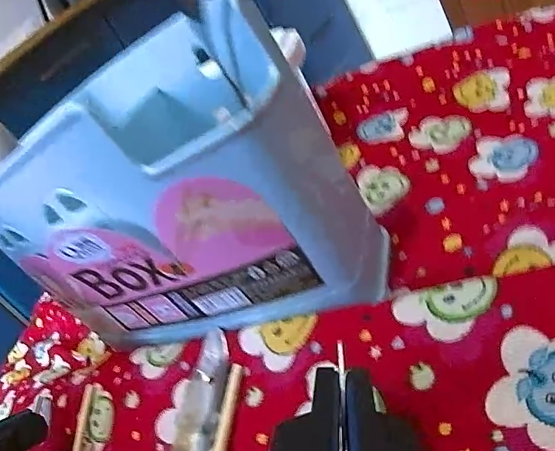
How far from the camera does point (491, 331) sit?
0.440 ft

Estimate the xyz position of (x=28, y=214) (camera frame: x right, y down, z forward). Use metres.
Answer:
(-0.116, -0.007, 0.187)

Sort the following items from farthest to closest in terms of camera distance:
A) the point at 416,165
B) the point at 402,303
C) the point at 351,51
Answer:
the point at 351,51, the point at 416,165, the point at 402,303

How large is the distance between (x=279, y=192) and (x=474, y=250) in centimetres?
9.0

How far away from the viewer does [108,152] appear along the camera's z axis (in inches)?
5.93

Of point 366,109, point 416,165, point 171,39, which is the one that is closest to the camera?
point 171,39

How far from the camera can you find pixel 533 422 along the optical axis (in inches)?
4.28

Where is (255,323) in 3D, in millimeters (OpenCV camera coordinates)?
(-11, 45, 205)

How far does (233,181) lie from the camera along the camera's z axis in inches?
6.07

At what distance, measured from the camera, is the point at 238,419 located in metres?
0.18

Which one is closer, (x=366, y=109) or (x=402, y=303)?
(x=402, y=303)

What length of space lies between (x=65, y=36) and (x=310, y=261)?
28.15 inches

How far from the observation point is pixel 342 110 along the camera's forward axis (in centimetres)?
34.3

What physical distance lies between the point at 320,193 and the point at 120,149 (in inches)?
2.95

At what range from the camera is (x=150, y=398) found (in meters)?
0.21

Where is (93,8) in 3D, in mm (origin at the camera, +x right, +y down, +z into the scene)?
(-340, -393, 703)

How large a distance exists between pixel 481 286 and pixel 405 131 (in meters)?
0.16

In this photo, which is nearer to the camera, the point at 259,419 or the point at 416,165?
the point at 259,419

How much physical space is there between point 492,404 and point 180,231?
0.419 ft

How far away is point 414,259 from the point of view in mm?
203

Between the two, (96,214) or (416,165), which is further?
(416,165)

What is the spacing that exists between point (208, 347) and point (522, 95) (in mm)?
230

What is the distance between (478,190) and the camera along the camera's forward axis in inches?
8.27
